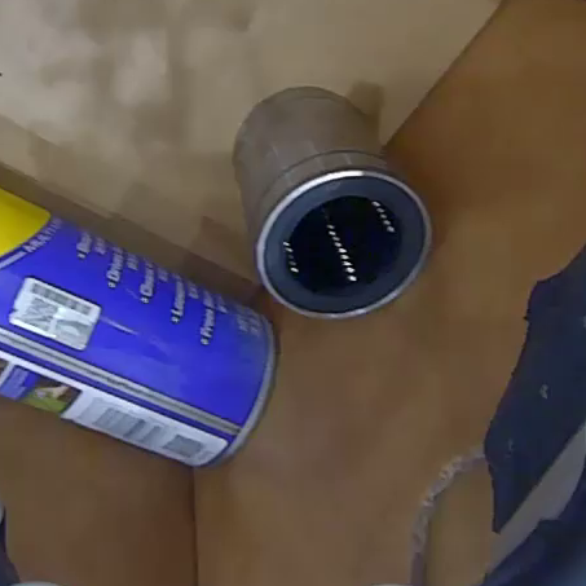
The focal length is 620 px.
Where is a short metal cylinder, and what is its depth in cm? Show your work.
Pixel: (340, 236)
Endpoints: (307, 87), (358, 313)
Apparent span = √((358 − 307)² + (313 − 87)²) = 232 px
Real span ≈ 8.0 cm
Depth = focal length × real span ÷ apparent span = 620 × 8.0 ÷ 232 = 21.4 cm
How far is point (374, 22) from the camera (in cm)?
21.6
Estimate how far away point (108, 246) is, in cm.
22.9
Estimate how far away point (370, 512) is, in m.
0.167
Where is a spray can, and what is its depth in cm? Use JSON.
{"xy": [52, 316], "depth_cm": 20.0}
